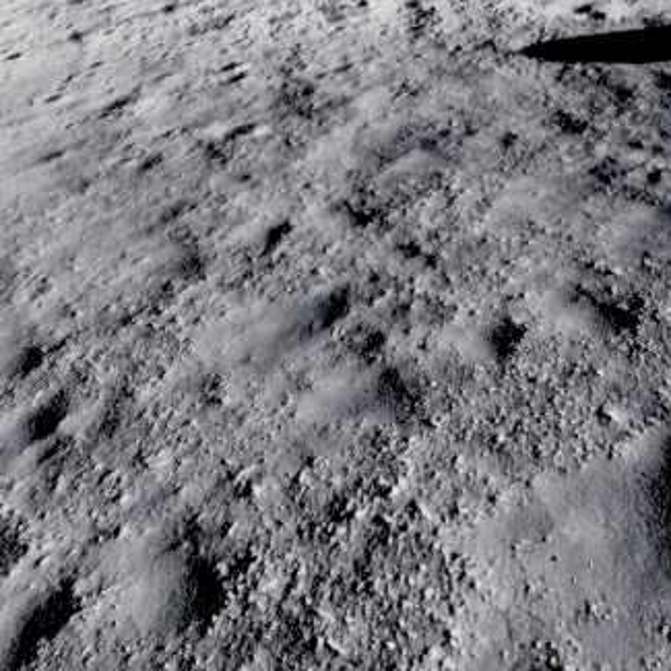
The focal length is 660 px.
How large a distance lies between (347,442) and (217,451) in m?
1.07

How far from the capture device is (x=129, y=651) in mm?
3962

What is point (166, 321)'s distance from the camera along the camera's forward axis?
24.9ft

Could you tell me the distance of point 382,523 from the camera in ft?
14.0

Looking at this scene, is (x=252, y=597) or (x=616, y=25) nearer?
(x=252, y=597)

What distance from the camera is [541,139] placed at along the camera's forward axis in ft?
34.2

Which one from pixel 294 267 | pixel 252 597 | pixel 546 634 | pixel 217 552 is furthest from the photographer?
pixel 294 267

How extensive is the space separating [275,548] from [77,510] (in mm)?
1752

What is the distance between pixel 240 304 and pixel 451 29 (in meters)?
13.4

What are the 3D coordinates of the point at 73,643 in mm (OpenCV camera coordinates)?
(-1585, 1899, 4148)

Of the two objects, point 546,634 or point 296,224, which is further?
point 296,224

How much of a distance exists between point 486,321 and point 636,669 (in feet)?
12.3

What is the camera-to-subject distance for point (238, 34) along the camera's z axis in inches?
759

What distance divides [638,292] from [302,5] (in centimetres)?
1801

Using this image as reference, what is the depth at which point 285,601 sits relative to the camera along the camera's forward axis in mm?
3915

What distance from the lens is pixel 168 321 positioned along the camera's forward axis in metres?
7.58

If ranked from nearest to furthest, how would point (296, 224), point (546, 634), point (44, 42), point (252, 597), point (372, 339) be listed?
point (546, 634) < point (252, 597) < point (372, 339) < point (296, 224) < point (44, 42)

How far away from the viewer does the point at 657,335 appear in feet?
17.5

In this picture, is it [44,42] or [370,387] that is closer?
[370,387]

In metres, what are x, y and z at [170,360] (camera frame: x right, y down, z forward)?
(-1.53, 0.29, 6.86)

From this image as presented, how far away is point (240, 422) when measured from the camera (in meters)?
5.71

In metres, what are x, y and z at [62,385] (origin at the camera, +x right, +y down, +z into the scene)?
(-2.50, 0.54, 6.87)

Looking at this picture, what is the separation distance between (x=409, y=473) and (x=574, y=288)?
290 cm
